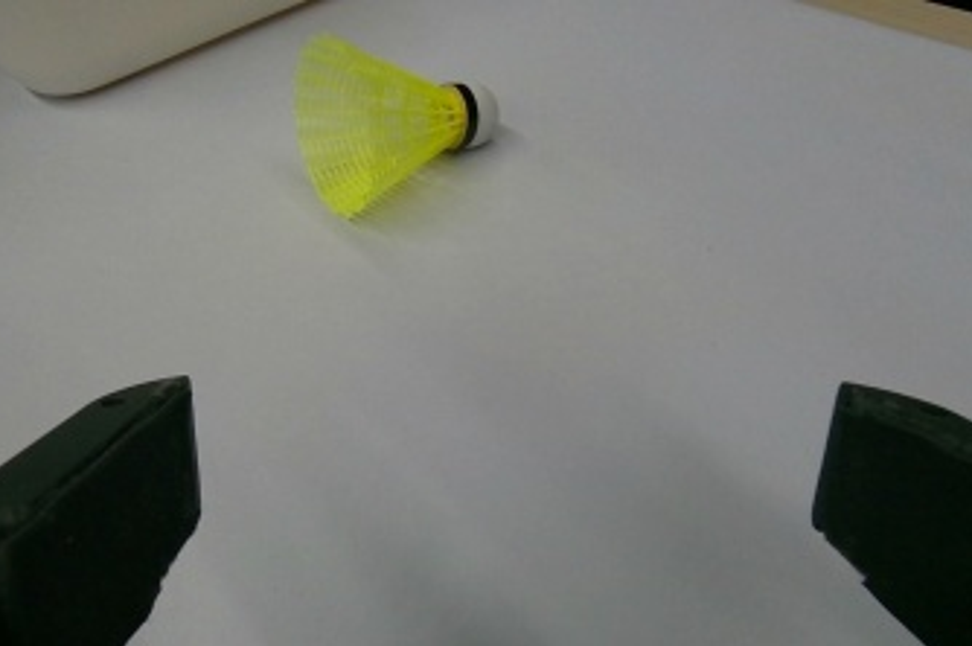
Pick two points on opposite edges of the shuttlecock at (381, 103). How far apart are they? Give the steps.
Physical span ≈ 5.1 cm
Opposite edges: (348, 42), (417, 167)
Span in the image = √((417 − 348)² + (167 − 42)²) = 143 px
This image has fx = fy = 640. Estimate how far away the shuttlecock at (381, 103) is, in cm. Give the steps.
Depth = focal length × physical span / span in the image = 640 × 5.1 / 143 = 22.8 cm
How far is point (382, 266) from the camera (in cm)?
23.4
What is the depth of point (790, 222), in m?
0.230
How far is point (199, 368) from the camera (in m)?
0.210
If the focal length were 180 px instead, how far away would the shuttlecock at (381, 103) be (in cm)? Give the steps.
Depth = focal length × physical span / span in the image = 180 × 5.1 / 143 = 6.4 cm
